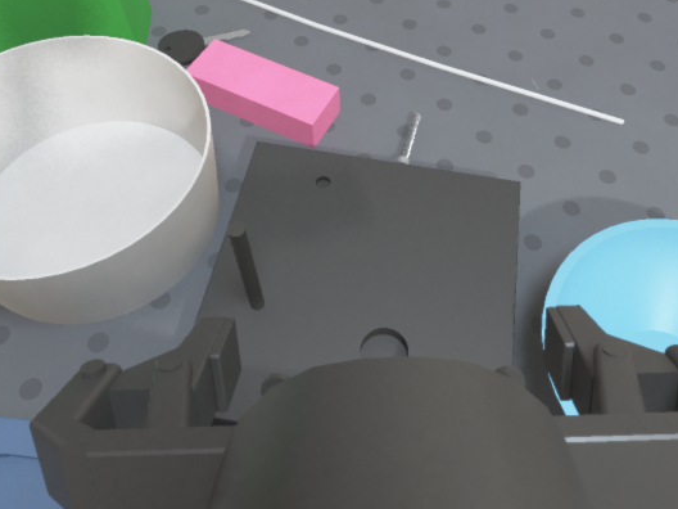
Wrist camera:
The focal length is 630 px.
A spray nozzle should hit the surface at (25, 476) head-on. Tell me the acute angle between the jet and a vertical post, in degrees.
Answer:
about 0 deg
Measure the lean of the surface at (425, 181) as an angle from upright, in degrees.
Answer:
about 90 deg
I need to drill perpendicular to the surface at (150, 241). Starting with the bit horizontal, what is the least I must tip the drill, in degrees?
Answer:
about 4 deg
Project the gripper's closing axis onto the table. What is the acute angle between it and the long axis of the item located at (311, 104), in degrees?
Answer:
about 27 deg
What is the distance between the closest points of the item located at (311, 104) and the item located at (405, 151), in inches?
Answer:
about 1.6 in
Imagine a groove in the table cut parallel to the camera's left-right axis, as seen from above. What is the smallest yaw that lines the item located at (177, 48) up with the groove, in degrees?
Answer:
about 18 deg
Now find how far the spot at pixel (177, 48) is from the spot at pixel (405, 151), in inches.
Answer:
about 6.2 in
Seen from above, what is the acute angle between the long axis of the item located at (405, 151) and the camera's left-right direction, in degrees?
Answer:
about 73 deg
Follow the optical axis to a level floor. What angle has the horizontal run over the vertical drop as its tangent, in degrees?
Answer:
about 28 deg
